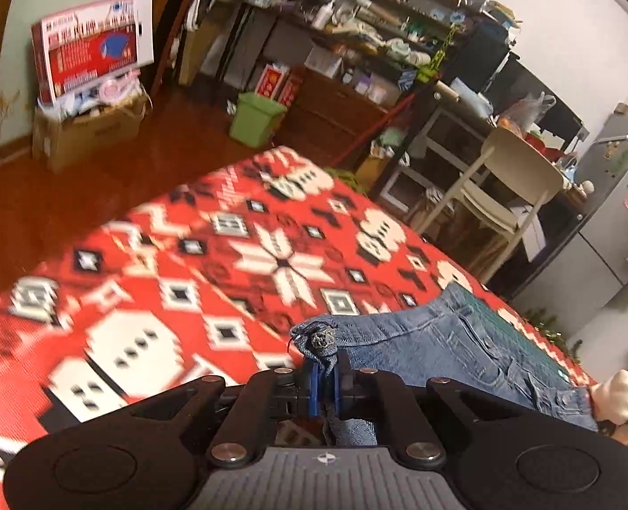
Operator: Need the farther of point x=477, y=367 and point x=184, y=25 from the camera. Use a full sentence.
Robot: Of point x=477, y=367 and point x=184, y=25, the more distant from the viewpoint is point x=184, y=25.
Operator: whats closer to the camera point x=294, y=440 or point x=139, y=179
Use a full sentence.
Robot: Between point x=294, y=440 and point x=139, y=179, the one closer to the camera is point x=294, y=440.
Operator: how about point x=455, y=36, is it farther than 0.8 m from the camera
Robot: yes
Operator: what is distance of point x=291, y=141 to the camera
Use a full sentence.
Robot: The distance from the camera to point x=291, y=141 comes out to 1.80 m.
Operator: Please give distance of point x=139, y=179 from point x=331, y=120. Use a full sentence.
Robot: Going straight from point x=139, y=179 to point x=331, y=120 covers 1.03 m.
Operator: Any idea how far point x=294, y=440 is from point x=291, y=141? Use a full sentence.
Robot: A string stretched from point x=294, y=440 to point x=291, y=141 would measure 1.80 m.
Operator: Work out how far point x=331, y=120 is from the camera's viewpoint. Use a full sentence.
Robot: In camera coordinates, point x=331, y=120 has a depth of 1.67 m.
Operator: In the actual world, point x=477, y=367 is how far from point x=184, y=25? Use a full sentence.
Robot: Between point x=477, y=367 and point x=184, y=25, the distance is 1.91 m.
